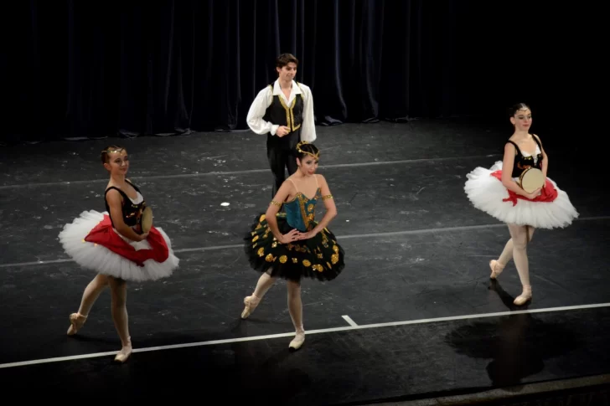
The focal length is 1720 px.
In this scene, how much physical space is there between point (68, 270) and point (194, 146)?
658 centimetres

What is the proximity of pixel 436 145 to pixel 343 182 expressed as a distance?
9.40ft

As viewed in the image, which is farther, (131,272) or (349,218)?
(349,218)

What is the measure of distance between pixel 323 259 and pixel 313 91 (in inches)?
433

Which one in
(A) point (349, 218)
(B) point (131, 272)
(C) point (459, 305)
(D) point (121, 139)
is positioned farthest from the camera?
(D) point (121, 139)

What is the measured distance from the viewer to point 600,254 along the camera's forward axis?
12.3 meters

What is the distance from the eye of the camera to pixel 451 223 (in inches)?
537

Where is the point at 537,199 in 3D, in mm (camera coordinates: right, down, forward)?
(1437, -21, 10609)

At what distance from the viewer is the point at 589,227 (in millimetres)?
13406

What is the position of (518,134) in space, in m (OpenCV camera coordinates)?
(1.33, -0.43, 10.68)

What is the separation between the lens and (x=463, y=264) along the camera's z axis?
1205 cm

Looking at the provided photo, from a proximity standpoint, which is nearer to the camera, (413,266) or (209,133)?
(413,266)

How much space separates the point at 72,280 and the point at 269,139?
8.31 ft

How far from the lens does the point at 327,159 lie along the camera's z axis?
17.3m

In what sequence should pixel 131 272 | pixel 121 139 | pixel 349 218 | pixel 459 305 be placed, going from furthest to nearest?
1. pixel 121 139
2. pixel 349 218
3. pixel 459 305
4. pixel 131 272

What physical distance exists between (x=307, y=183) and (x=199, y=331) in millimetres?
1267

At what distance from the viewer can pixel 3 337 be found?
9.87 m

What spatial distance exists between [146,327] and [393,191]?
5.48 metres

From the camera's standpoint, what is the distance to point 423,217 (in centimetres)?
1397

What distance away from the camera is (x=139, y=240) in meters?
9.11

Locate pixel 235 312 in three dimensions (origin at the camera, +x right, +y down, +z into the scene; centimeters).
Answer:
(-43, 68, 1061)

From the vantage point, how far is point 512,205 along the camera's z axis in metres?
10.6
